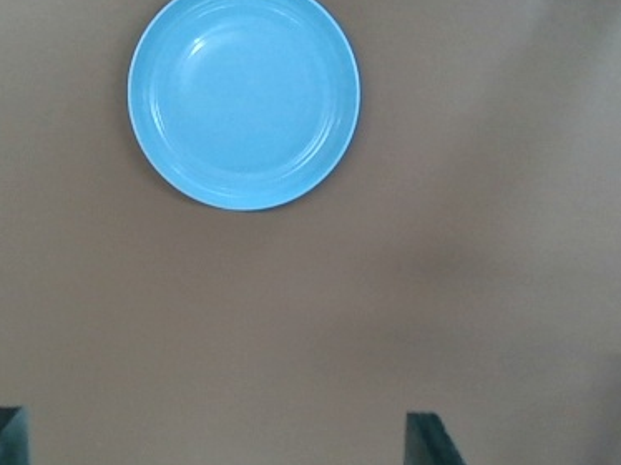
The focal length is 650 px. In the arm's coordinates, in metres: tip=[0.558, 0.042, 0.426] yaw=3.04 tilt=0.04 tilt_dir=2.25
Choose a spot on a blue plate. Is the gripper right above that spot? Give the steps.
Blue plate: at (244, 82)
Spot straight below the gripper: (234, 192)
Error right in the image ≈ 0.012 m
Error up in the image ≈ 0.098 m
Image right, in the arm's axes = (cos(yaw), sin(yaw)) = (cos(3.04), sin(3.04)) = (-0.995, 0.101)
Image up, in the arm's axes = (-sin(yaw), cos(yaw)) = (-0.101, -0.995)
Move = error right × image right + error up × image up = 0.012 × (-0.995, 0.101) + 0.098 × (-0.101, -0.995) = (-0.022, -0.096) m
New position = tip + move = (0.558, 0.042) + (-0.022, -0.096) = (0.536, -0.054) m
Distance to move = √((-0.022)² + (-0.096)²) = 0.098 m
Lined up (within 0.02 m)? 0.098 ≥ 0.02, so no
